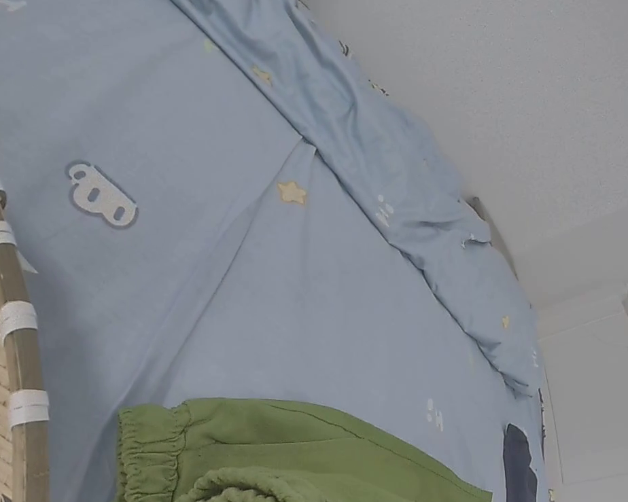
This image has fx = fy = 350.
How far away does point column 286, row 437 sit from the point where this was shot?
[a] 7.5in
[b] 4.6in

a

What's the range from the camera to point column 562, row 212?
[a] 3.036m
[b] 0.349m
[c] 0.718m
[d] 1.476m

d

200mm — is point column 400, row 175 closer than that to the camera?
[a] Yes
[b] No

b

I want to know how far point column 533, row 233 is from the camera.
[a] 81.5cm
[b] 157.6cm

b

